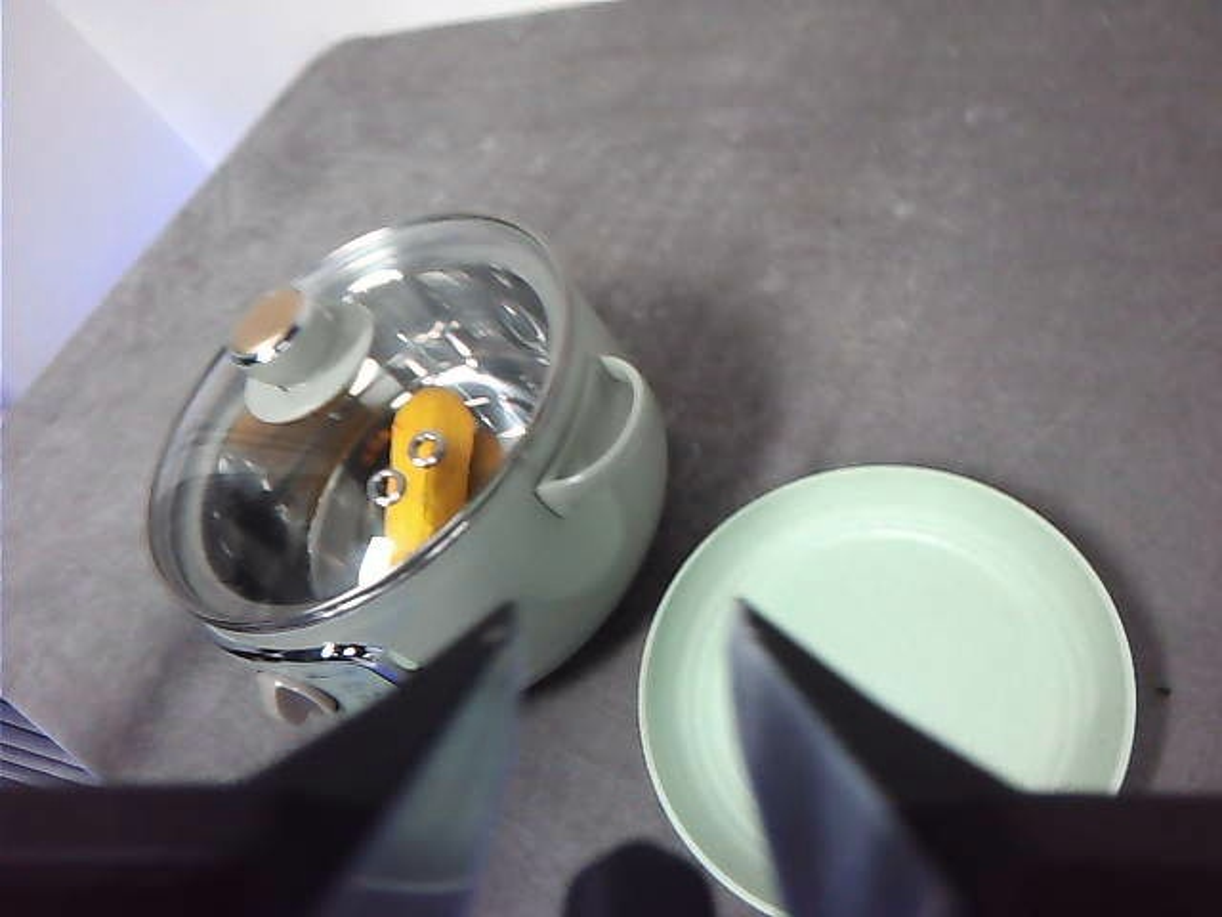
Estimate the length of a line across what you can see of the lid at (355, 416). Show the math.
Actual span ≈ 23.5 cm
Endpoints: (198, 614), (508, 226)
Apparent span = √((508 − 198)² + (614 − 226)²) = 497 px
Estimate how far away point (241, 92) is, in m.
1.15
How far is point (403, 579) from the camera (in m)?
0.34
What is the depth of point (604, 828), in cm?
39.8
